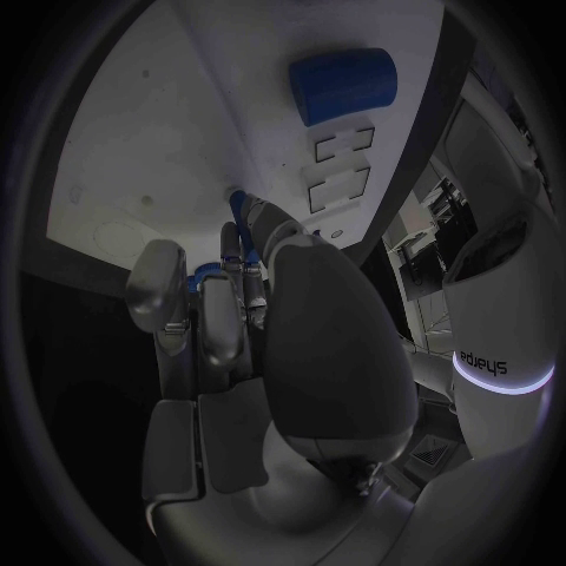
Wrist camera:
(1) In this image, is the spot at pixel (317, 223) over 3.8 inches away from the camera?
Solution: Yes
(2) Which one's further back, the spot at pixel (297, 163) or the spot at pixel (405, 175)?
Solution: The spot at pixel (405, 175)
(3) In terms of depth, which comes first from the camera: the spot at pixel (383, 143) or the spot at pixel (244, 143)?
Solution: The spot at pixel (244, 143)
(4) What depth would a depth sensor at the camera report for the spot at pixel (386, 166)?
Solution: 6.0 inches
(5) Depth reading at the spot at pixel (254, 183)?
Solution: 4.8 inches
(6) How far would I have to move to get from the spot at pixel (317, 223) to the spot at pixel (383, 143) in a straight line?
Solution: 4.8 inches
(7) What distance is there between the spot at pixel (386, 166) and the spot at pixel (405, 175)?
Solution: 2.3 inches
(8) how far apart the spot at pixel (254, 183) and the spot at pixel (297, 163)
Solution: 1.7 inches
